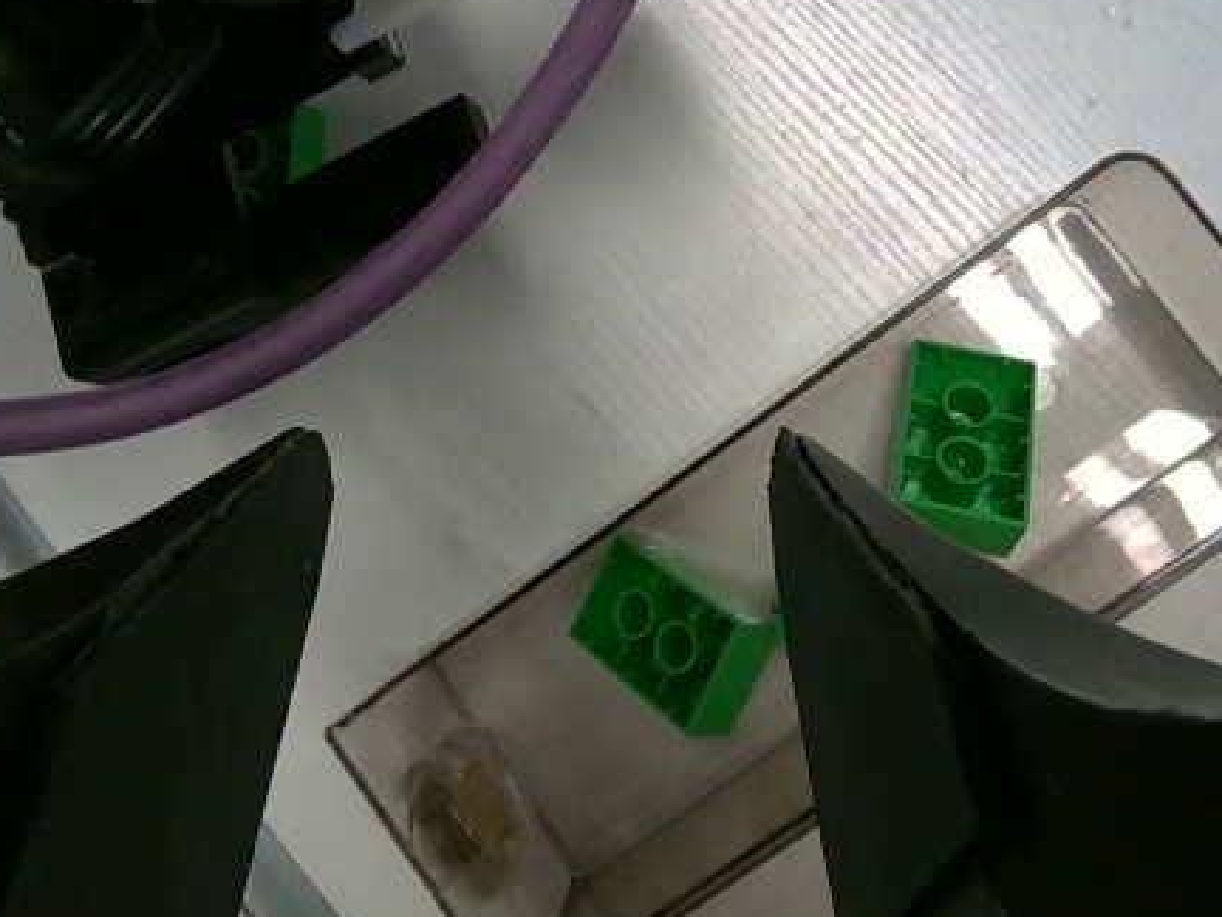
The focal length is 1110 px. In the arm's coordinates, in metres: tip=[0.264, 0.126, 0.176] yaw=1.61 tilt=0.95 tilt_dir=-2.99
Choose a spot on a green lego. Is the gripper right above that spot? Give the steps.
Green lego: at (680, 646)
Spot straight below the gripper: (658, 427)
Error right in the picture ≈ 0.008 m
Error up in the picture ≈ -0.055 m
Picture right, in the arm's axes = (cos(yaw), sin(yaw)) = (cos(1.61), sin(1.61)) = (-0.039, 0.999)
Picture up, in the arm's axes = (-sin(yaw), cos(yaw)) = (-0.999, -0.039)
Move = error right × picture right + error up × picture up = 0.008 × (-0.039, 0.999) + (-0.055) × (-0.999, -0.039) = (0.055, 0.010) m
New position = tip + move = (0.264, 0.126) + (0.055, 0.010) = (0.319, 0.136) m
Distance to move = √(0.055² + 0.010²) = 0.056 m
Lined up (within 0.02 m)? 0.056 ≥ 0.02, so no
